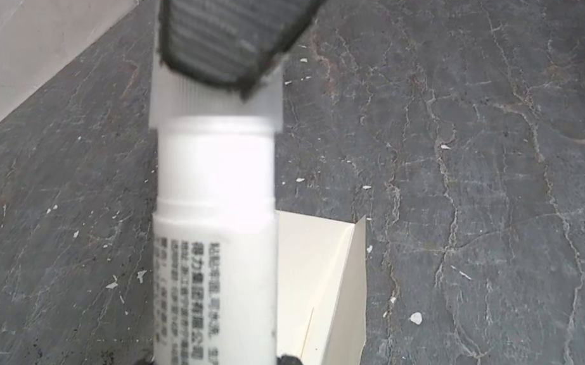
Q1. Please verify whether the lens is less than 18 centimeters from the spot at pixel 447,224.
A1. No

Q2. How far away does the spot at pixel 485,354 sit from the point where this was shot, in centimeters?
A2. 27.7 centimeters

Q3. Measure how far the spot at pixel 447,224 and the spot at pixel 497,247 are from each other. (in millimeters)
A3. 33 millimeters

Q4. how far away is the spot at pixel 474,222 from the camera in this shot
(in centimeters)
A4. 34.0 centimeters

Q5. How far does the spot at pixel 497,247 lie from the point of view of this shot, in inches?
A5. 12.8 inches

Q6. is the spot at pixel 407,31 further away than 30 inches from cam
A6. No

